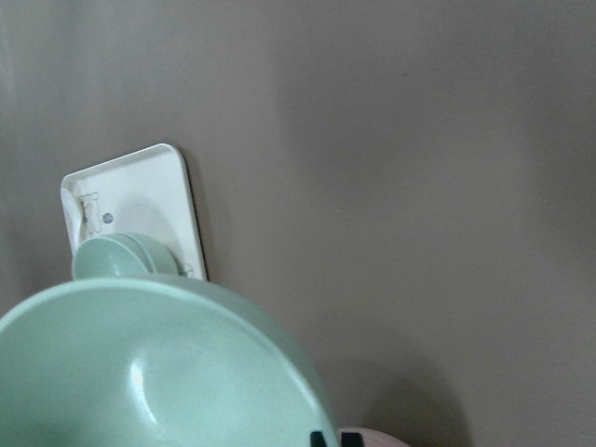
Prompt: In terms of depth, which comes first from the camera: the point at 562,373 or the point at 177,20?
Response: The point at 562,373

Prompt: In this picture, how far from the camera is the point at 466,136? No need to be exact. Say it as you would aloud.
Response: Three hundred twenty-seven millimetres

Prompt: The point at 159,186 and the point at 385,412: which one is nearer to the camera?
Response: The point at 385,412

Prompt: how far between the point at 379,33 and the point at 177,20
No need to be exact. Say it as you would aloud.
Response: Two hundred fifty-one millimetres

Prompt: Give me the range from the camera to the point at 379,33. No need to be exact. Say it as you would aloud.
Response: Three hundred fifty-four millimetres

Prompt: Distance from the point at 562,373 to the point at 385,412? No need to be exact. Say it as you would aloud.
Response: One hundred fifty-seven millimetres

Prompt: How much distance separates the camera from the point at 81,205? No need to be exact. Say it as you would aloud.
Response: Six hundred forty-nine millimetres

